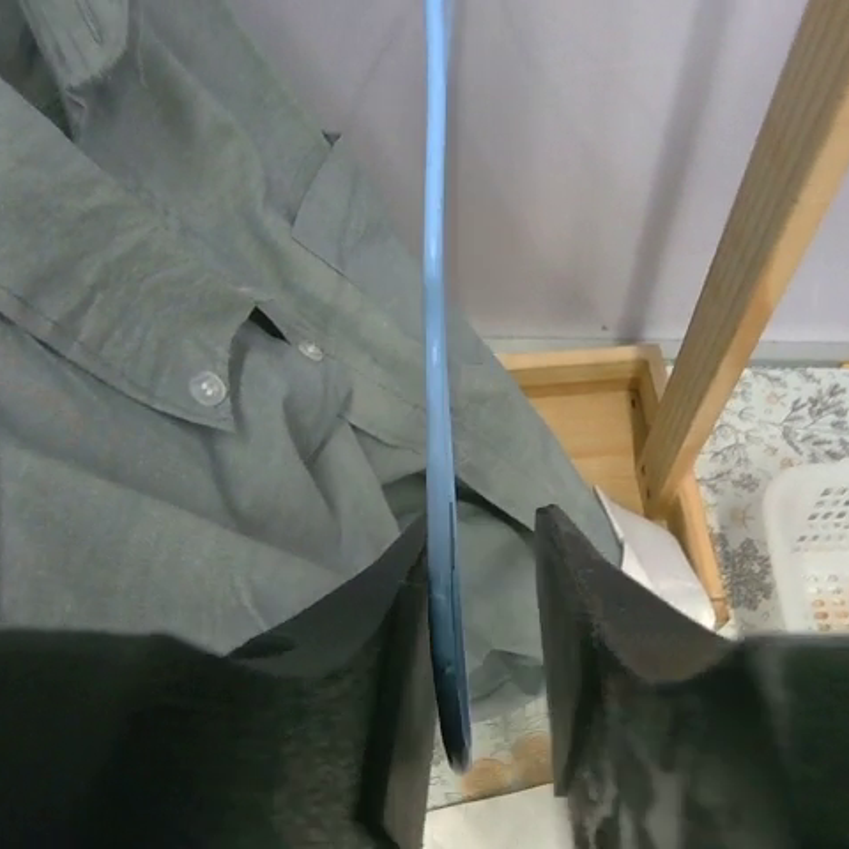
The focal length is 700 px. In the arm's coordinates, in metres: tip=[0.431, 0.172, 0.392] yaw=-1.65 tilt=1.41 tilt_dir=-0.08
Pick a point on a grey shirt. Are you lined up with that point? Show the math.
Grey shirt: at (158, 460)
Where the gripper would land if lowered straight down: (504, 744)
Gap right in the image ≈ -0.096 m
Gap up in the image ≈ 0.033 m
Image right, in the arm's axes = (cos(yaw), sin(yaw)) = (cos(-1.65), sin(-1.65)) = (-0.079, -0.997)
Image up, in the arm's axes = (-sin(yaw), cos(yaw)) = (0.997, -0.079)
Move = gap right × image right + gap up × image up = -0.096 × (-0.079, -0.997) + 0.033 × (0.997, -0.079) = (0.040, 0.093) m
Target = tip + move = (0.431, 0.172) + (0.040, 0.093) = (0.471, 0.265) m
Distance to move = √(0.040² + 0.093²) = 0.101 m
Lined up (within 0.02 m)? 0.101 ≥ 0.02, so no
